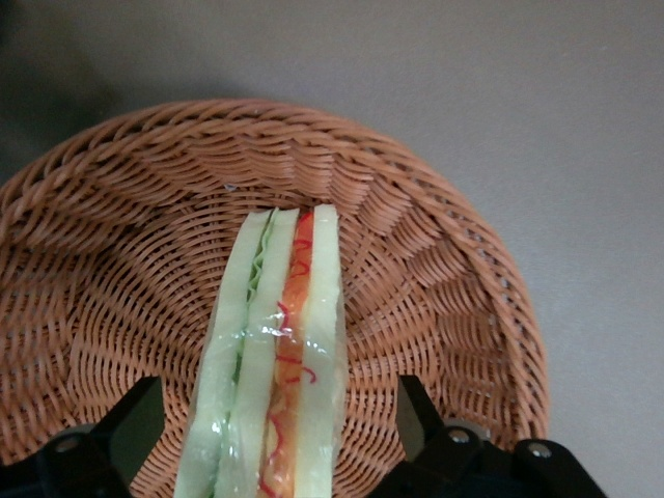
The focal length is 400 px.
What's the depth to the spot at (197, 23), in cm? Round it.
The camera is 21 centimeters from the spot at (197, 23).
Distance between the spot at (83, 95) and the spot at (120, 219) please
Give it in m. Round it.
Looks like 0.07 meters.
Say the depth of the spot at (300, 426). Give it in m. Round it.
Looks like 0.14 meters.
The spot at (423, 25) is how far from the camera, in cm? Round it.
The camera is 21 centimeters from the spot at (423, 25).
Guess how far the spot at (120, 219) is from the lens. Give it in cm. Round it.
It's about 21 centimeters away.
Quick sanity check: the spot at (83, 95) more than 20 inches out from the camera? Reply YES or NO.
NO.
